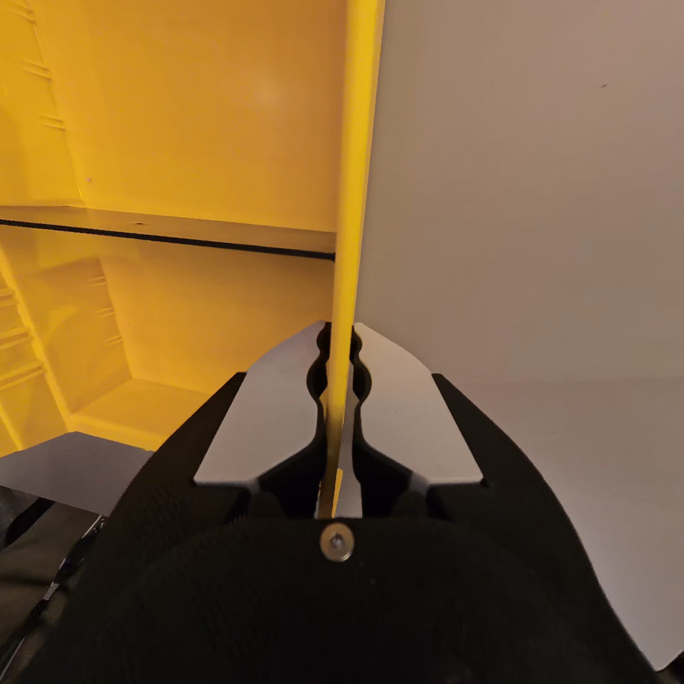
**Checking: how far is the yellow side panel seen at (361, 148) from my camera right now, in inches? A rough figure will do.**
Along the camera's viewing axis, the yellow side panel seen at (361, 148) is 3 in out.

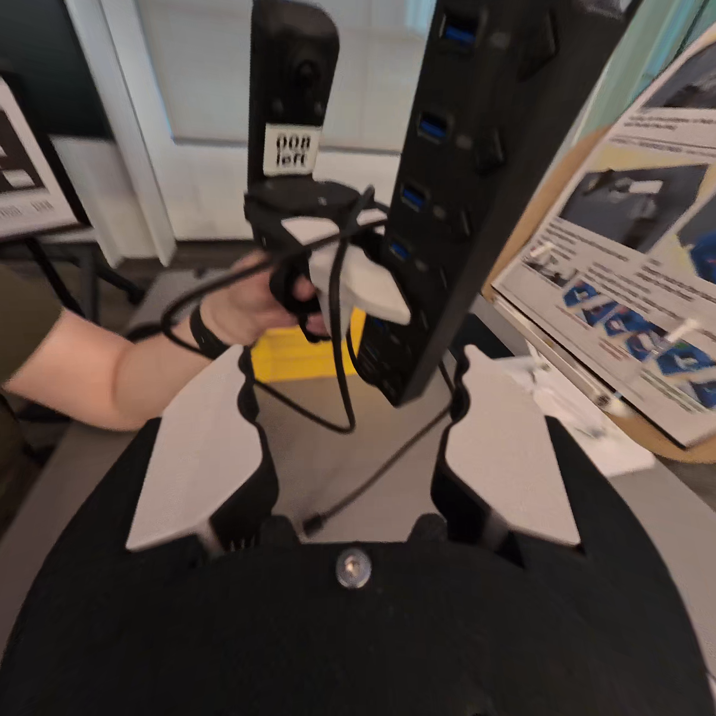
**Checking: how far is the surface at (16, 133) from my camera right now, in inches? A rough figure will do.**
Along the camera's viewing axis, the surface at (16, 133) is 25 in out.

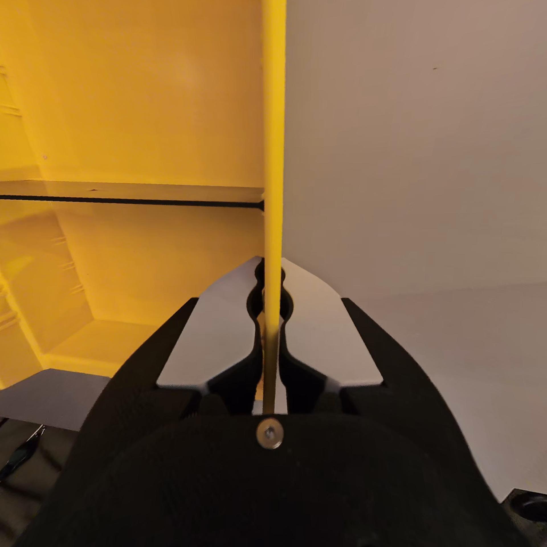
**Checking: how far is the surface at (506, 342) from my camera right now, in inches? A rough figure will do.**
Along the camera's viewing axis, the surface at (506, 342) is 7 in out.

